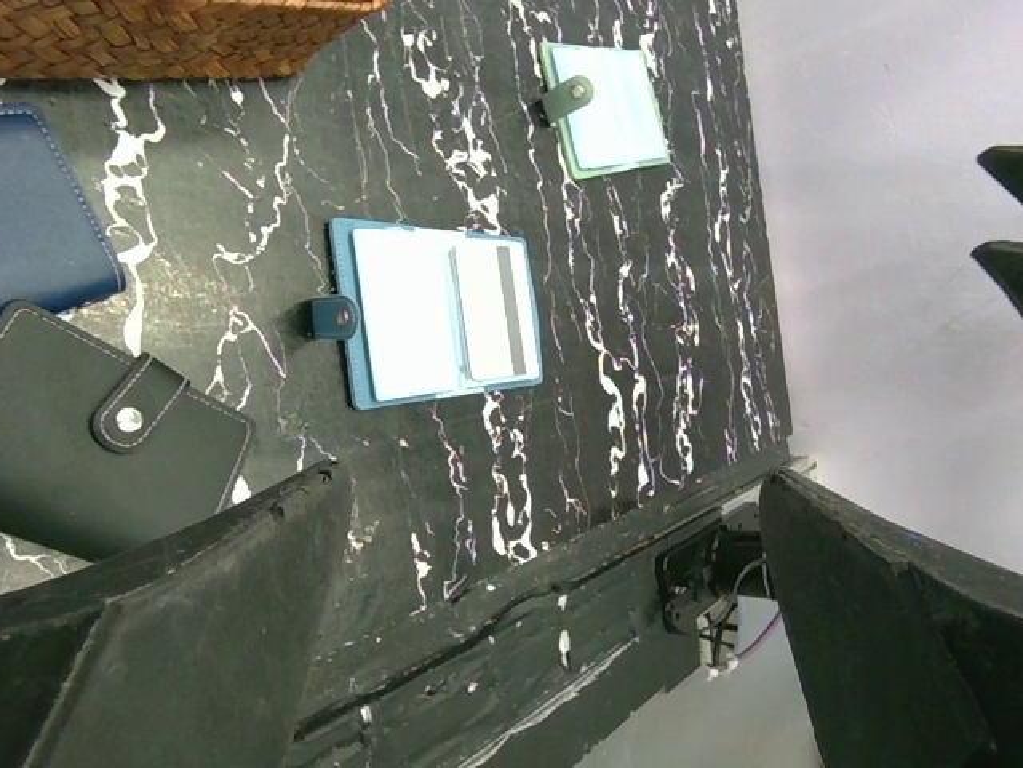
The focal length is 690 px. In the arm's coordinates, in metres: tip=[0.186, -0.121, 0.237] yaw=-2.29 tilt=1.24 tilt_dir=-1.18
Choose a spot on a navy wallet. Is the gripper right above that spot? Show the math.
Navy wallet: at (3, 240)
Going straight down, the gripper lands at: (149, 478)
Gap right in the picture: about -0.055 m
Gap up in the picture: about 0.084 m
Picture right, in the arm's axes = (cos(yaw), sin(yaw)) = (cos(-2.29), sin(-2.29)) = (-0.659, -0.752)
Picture up, in the arm's axes = (-sin(yaw), cos(yaw)) = (0.752, -0.659)
Move = gap right * picture right + gap up * picture up = -0.055 * (-0.659, -0.752) + 0.084 * (0.752, -0.659) = (0.099, -0.014) m
New position = tip + move = (0.186, -0.121) + (0.099, -0.014) = (0.285, -0.135) m
Distance to move = sqrt(0.099^2 + (-0.014)^2) = 0.100 m
Lined up (within 0.02 m)? 0.100 >= 0.02, so no
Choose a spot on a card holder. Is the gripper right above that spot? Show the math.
Card holder: at (74, 448)
Going straight down, the gripper lands at: (149, 478)
Gap right in the picture: about -0.027 m
Gap up in the picture: about 0.011 m
Picture right, in the arm's axes = (cos(yaw), sin(yaw)) = (cos(-2.29), sin(-2.29)) = (-0.659, -0.752)
Picture up, in the arm's axes = (-sin(yaw), cos(yaw)) = (0.752, -0.659)
Move = gap right * picture right + gap up * picture up = -0.027 * (-0.659, -0.752) + 0.011 * (0.752, -0.659) = (0.026, 0.013) m
New position = tip + move = (0.186, -0.121) + (0.026, 0.013) = (0.212, -0.108) m
Distance to move = sqrt(0.026^2 + 0.013^2) = 0.029 m
Lined up (within 0.02 m)? 0.029 >= 0.02, so no
